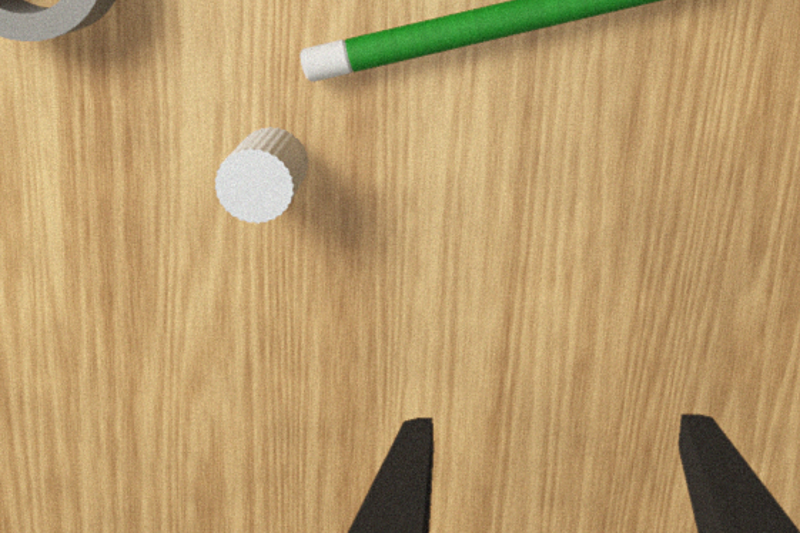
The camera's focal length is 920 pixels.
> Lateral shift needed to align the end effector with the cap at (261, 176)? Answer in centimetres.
7.8 cm to the left.
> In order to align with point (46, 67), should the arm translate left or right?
Left.
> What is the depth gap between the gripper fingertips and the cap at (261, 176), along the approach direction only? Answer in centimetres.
Roughly 15.1 cm.
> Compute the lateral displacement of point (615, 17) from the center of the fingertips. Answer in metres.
0.033 m to the right.
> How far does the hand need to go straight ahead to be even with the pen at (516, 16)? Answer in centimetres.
Roughly 18.0 cm.
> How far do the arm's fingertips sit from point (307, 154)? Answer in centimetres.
Roughly 19.7 cm.
